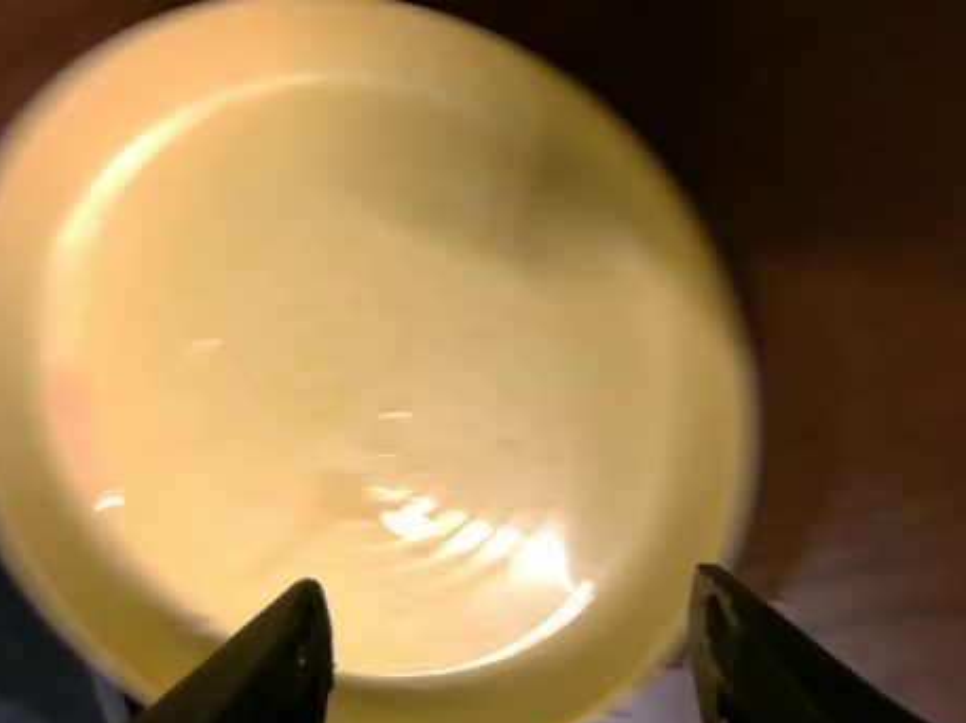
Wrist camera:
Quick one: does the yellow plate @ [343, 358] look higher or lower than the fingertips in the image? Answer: Higher.
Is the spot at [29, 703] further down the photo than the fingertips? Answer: Yes.
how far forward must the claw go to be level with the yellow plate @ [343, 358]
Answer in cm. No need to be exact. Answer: 8 centimetres.
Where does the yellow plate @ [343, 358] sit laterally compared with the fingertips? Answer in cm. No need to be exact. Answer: Left 4 centimetres.
